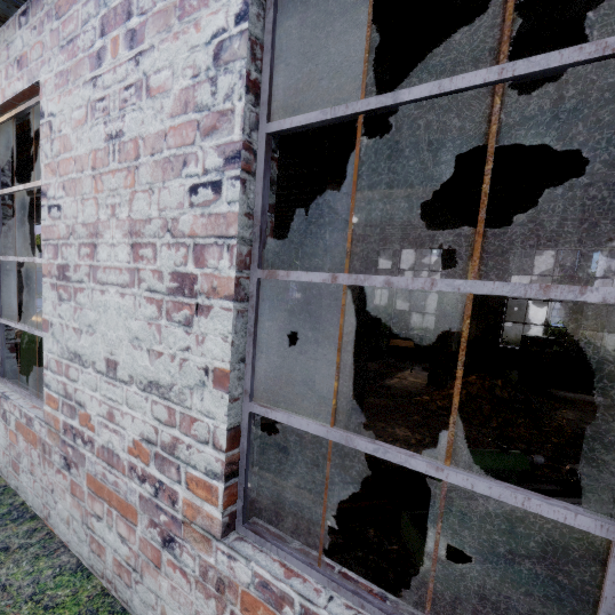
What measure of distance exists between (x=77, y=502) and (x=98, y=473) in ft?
1.89

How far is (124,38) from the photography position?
253 centimetres

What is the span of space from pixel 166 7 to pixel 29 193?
11091mm

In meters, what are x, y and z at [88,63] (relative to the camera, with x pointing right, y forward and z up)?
(-1.65, 2.80, 1.82)

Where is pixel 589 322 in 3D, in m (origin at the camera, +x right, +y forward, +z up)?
(22.56, 30.33, -1.37)

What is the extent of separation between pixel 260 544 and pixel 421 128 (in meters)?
4.86

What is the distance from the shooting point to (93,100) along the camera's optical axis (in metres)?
2.78

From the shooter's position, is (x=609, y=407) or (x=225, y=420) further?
(x=609, y=407)

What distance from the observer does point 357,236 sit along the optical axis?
194 inches

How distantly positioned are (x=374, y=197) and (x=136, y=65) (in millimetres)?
3240

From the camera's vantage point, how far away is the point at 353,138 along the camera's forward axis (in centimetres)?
438

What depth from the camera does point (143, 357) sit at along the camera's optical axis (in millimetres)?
2487

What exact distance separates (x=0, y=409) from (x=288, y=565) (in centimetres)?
427

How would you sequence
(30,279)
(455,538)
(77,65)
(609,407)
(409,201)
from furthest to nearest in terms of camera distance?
(30,279), (609,407), (409,201), (77,65), (455,538)

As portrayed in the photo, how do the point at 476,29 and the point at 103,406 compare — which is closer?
the point at 103,406

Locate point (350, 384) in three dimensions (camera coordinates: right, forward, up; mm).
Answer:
(584, 5012, -1080)

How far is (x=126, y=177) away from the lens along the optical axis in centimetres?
255

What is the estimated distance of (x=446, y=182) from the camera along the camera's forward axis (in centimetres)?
670

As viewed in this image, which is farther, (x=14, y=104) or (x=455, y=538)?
(x=14, y=104)

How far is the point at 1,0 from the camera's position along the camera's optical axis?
3.40m

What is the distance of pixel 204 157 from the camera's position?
2.11 meters

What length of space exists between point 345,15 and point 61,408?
13.6 feet

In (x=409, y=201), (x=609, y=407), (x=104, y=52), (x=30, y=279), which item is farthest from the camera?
(x=30, y=279)
